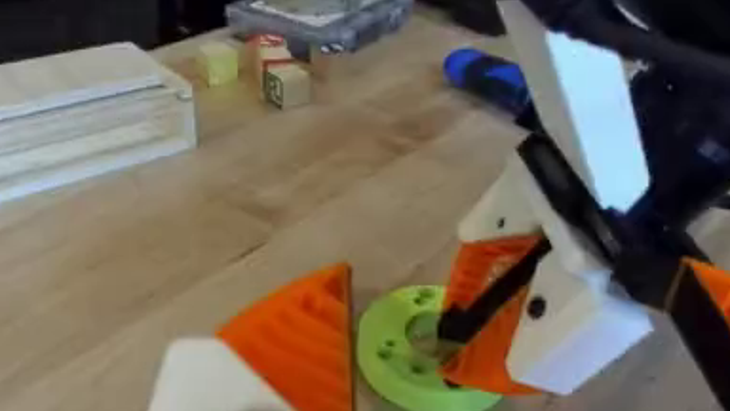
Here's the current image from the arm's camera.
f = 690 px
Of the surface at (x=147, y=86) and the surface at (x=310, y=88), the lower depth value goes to the surface at (x=147, y=86).
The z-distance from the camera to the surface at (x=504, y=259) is 33 cm.
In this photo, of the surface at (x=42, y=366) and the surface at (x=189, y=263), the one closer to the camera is the surface at (x=42, y=366).
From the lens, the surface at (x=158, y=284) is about 42 cm away.
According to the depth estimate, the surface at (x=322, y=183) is 54 cm from the camera.
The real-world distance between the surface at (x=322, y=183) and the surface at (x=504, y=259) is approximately 24 cm.
